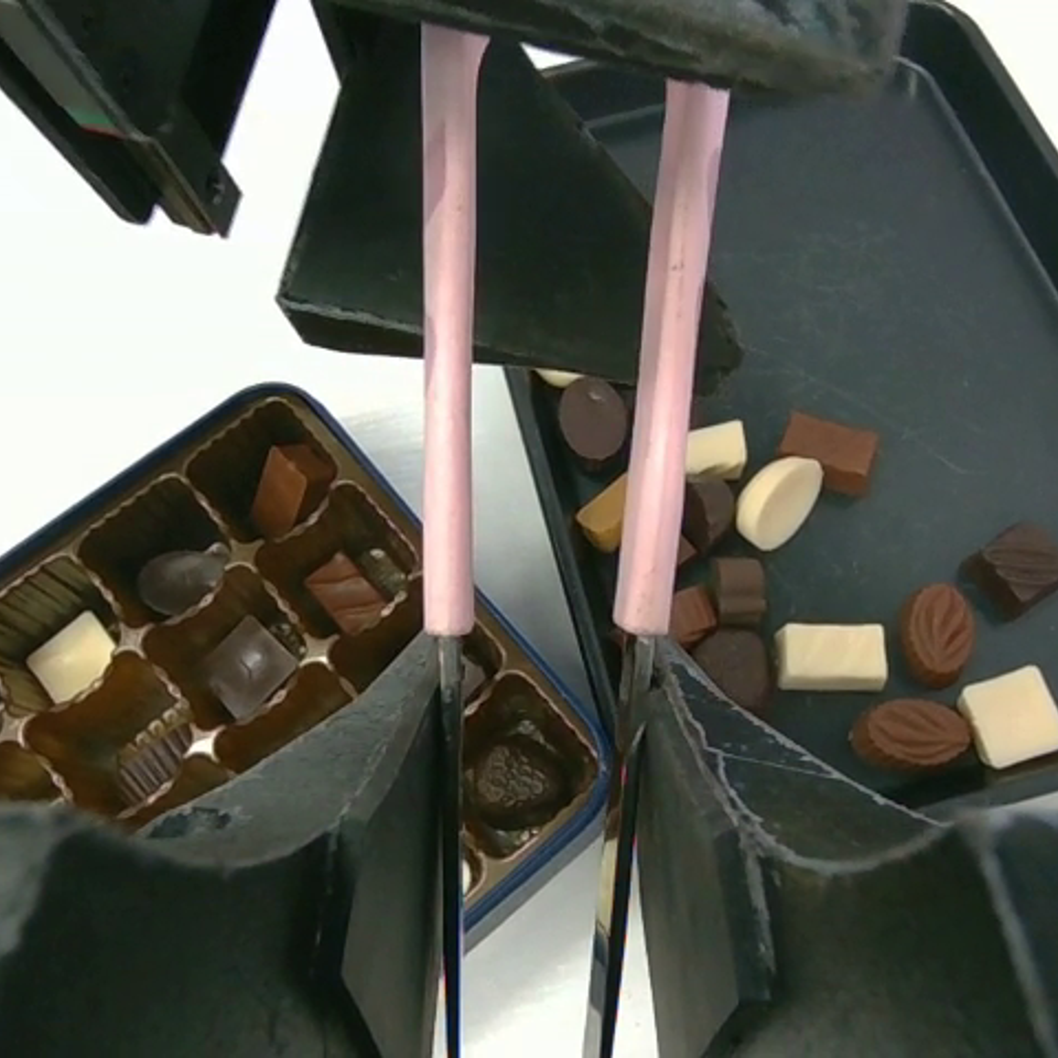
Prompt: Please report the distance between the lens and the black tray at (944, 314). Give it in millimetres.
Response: The camera is 386 mm from the black tray at (944, 314).

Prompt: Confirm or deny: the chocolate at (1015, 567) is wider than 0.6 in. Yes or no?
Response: Yes

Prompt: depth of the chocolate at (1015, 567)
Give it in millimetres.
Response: I'd estimate 325 mm.

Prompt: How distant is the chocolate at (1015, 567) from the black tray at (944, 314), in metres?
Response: 0.118 m

